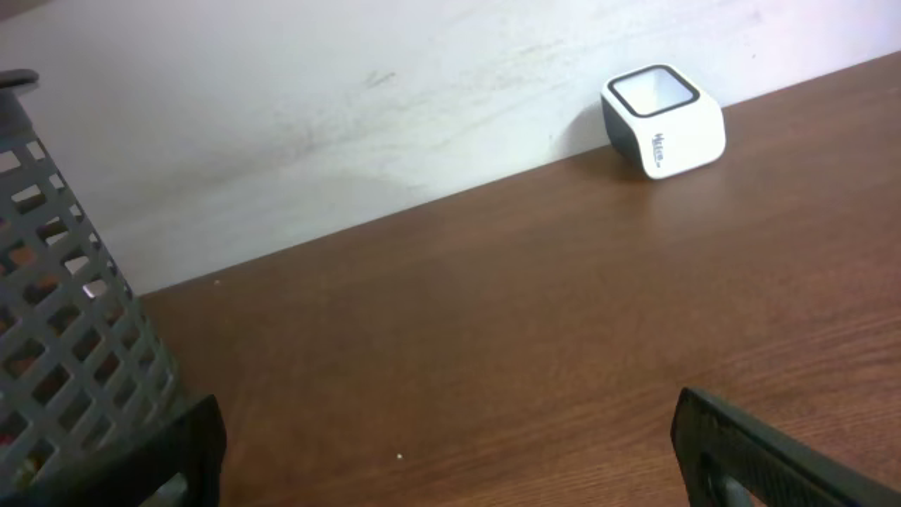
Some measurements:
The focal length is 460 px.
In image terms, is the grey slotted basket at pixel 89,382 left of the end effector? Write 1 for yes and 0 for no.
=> 1
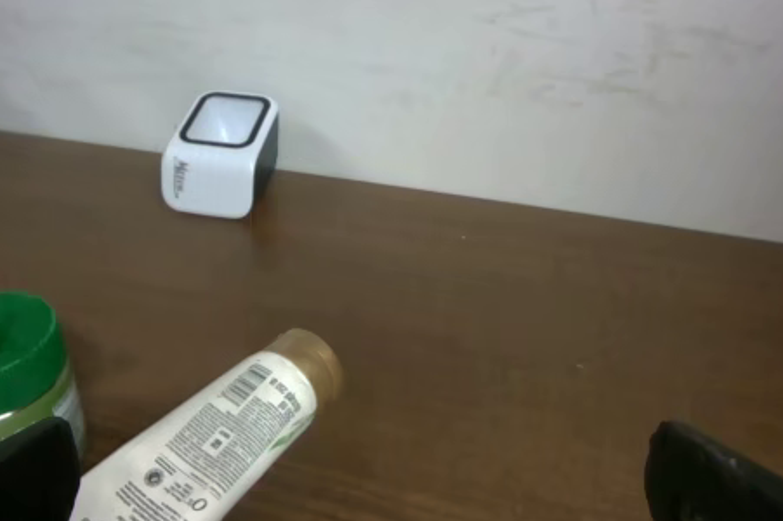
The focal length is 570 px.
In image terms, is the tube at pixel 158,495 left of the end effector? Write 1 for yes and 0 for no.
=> 1
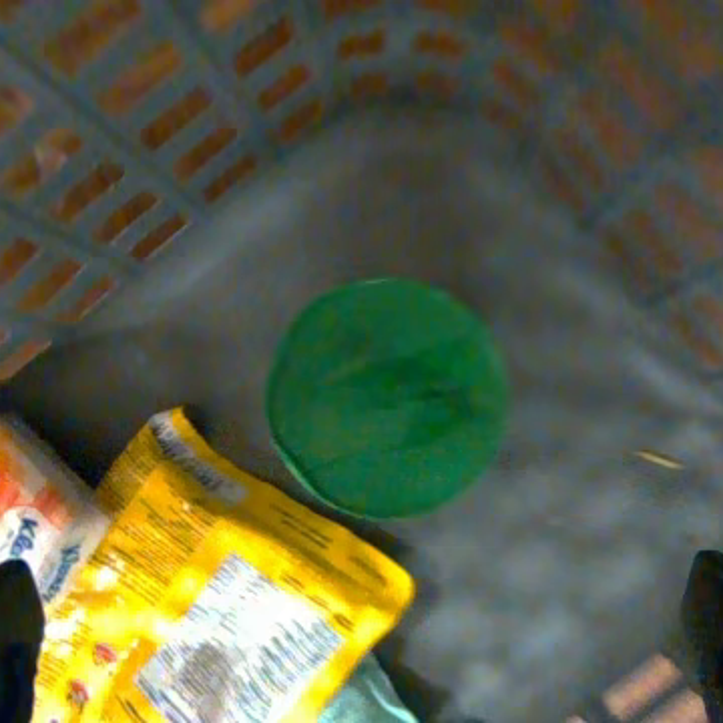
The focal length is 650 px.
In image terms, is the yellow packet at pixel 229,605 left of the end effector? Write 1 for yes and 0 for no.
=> 1
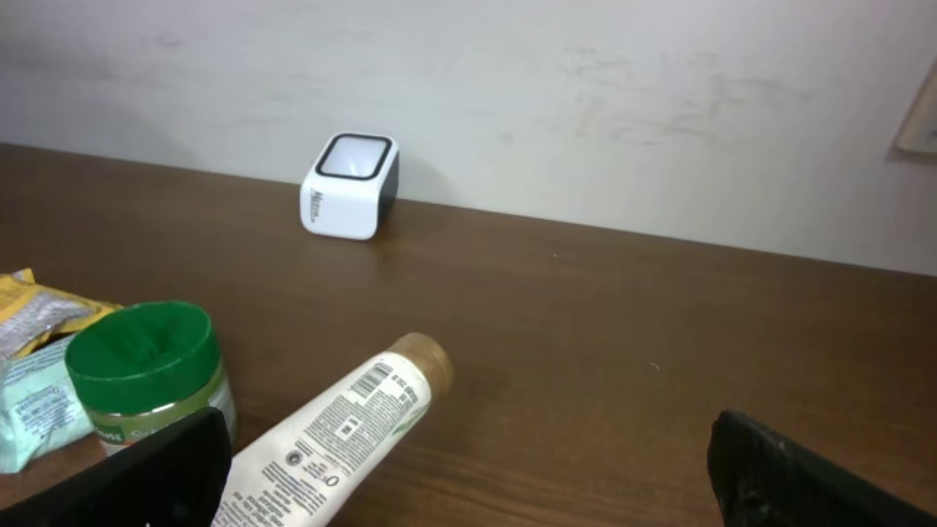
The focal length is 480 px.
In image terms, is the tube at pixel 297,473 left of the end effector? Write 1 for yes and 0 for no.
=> 1
